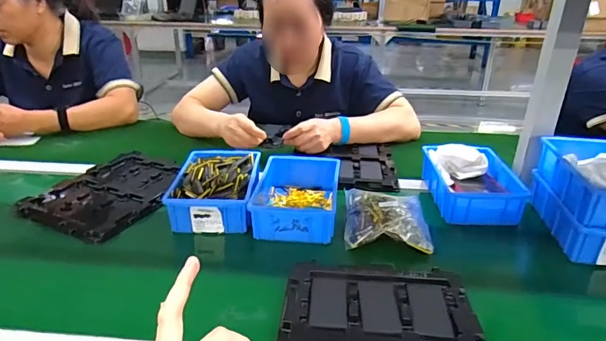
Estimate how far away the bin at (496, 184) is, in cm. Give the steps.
Edge pixels: (427, 188), (528, 188)
Real size ≈ 18.9 cm
Apparent size = 528 − 427 = 101 px
Focal length ≈ 430 px
Depth = focal length × real size / apparent size = 430 × 18.9 / 101 = 80.5 cm
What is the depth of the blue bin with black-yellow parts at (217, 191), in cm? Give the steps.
Edge pixels: (165, 193), (252, 193)
Real size ≈ 16.0 cm
Apparent size = 252 − 165 = 87 px
Depth = focal length × real size / apparent size = 430 × 16.0 / 87 = 79.1 cm
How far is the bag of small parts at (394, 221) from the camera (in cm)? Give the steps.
Edge pixels: (344, 230), (430, 235)
Real size ≈ 14.3 cm
Apparent size = √((430 − 344)² + (235 − 230)²) = 86 px
Depth = focal length × real size / apparent size = 430 × 14.3 / 86 = 71.5 cm
